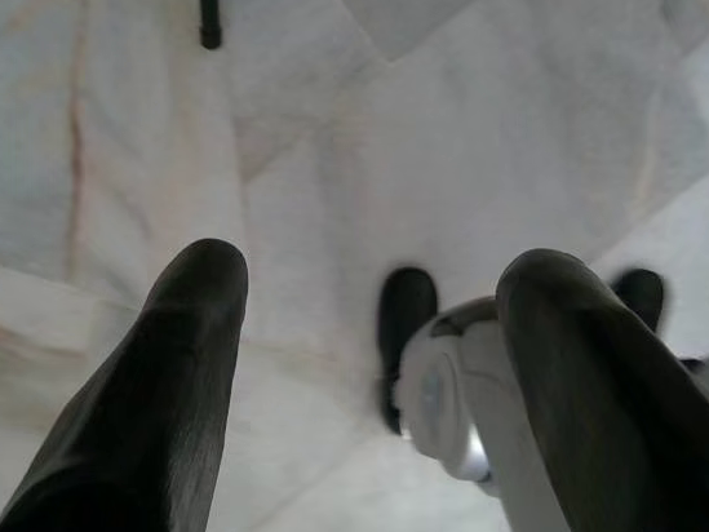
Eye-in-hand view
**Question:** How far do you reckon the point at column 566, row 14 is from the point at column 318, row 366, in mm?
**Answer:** 498 mm

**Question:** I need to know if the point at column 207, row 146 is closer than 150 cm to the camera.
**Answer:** yes

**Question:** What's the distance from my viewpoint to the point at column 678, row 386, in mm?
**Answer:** 64 mm

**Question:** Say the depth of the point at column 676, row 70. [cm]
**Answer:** 61.8 cm

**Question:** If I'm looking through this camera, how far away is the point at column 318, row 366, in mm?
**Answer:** 635 mm

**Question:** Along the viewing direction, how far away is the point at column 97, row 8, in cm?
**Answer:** 57.7 cm

